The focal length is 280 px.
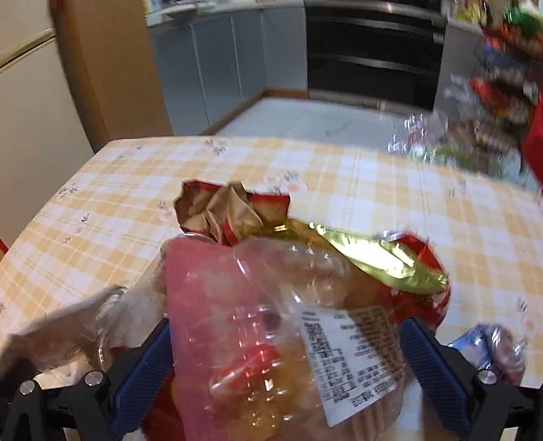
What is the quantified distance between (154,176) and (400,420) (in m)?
0.48

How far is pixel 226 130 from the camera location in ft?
5.41

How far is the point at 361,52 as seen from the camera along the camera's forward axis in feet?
4.91

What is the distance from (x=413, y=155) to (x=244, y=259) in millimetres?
1083

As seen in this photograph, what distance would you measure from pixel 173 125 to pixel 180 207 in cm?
115.8

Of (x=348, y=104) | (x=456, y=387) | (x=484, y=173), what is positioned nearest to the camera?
(x=456, y=387)

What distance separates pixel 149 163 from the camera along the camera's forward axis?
0.48 metres

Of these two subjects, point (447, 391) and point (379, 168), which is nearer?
point (447, 391)

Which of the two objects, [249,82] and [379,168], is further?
[249,82]

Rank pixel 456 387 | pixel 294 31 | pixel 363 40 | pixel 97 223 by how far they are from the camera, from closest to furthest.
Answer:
1. pixel 456 387
2. pixel 97 223
3. pixel 363 40
4. pixel 294 31

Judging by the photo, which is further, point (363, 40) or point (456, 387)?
point (363, 40)

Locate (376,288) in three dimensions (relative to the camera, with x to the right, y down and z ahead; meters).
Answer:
(0.060, 0.039, 0.147)

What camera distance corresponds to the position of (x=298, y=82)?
185.2 centimetres

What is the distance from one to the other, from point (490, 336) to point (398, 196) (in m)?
0.22

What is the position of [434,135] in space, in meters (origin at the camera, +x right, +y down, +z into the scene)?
(0.753, -0.418, 1.094)

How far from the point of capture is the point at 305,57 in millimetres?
1686

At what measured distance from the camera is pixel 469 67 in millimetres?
1152

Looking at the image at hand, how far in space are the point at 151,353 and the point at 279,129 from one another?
1.63 m

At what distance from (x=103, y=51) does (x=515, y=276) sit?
1.18m

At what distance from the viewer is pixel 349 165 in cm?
40.7

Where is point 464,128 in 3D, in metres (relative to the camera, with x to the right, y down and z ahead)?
(0.952, -0.491, 1.086)

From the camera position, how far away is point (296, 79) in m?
1.84

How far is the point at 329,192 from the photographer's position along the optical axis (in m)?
0.36
